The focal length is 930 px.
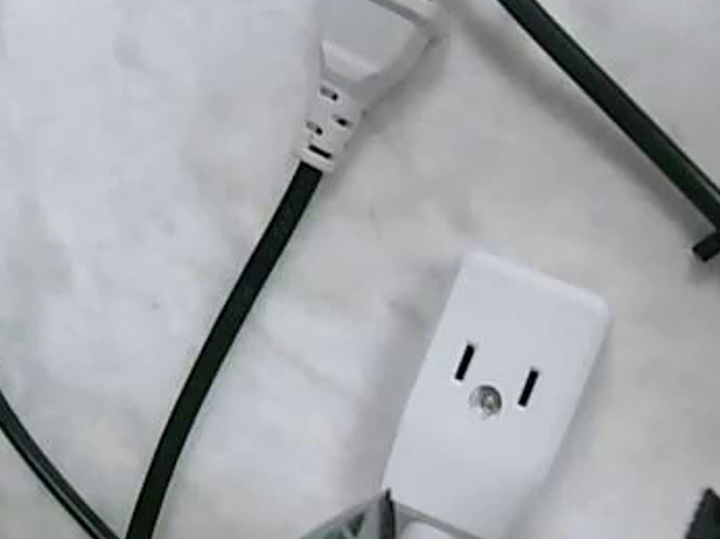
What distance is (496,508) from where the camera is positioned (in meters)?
0.165

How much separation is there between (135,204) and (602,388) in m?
0.107

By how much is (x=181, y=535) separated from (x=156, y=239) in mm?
64

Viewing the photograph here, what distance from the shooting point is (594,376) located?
17.5cm

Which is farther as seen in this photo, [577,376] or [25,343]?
[25,343]

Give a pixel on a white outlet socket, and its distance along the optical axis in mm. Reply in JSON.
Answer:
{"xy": [499, 392], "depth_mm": 168}

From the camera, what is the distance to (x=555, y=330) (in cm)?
16.5

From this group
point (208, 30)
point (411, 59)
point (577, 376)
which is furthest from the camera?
point (208, 30)

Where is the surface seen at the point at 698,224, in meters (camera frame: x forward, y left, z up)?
(0.172, -0.063, 0.009)

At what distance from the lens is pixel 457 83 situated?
0.190 meters

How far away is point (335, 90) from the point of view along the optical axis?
18.8 cm

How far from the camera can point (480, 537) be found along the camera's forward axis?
0.543 ft

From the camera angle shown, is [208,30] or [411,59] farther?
[208,30]

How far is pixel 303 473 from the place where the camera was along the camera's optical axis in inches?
7.57

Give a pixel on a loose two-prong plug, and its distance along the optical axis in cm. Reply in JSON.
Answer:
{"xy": [368, 34], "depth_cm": 18.4}

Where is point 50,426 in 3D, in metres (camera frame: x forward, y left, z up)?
(0.212, 0.068, -0.035)

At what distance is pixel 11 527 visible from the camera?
21.2 cm

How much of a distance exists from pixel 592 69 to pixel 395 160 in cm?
4.3

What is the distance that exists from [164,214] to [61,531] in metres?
0.073
